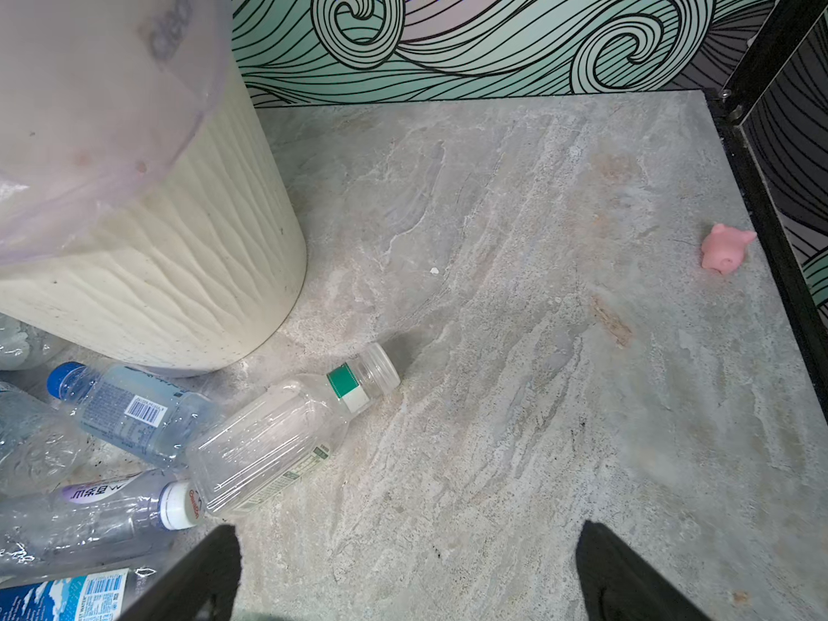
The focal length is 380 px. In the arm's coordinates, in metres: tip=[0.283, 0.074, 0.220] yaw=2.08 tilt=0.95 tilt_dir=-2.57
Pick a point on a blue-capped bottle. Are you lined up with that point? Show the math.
Blue-capped bottle: pixel (128, 408)
Where the gripper would land if lowered vertically: (426, 540)
Offset right in the picture ≈ -0.228 m
Offset up in the picture ≈ 0.086 m
Picture right, in the arm's axes = (cos(yaw), sin(yaw)) = (cos(2.08), sin(2.08)) = (-0.487, 0.873)
Picture up, in the arm's axes = (-sin(yaw), cos(yaw)) = (-0.873, -0.487)
Move = offset right * picture right + offset up * picture up = -0.228 * (-0.487, 0.873) + 0.086 * (-0.873, -0.487) = (0.036, -0.241) m
Goal = tip + move = (0.283, 0.074) + (0.036, -0.241) = (0.319, -0.167) m
Length of the move = sqrt(0.036^2 + (-0.241)^2) = 0.244 m
Lined up (within 0.02 m)? 0.244 >= 0.02, so no
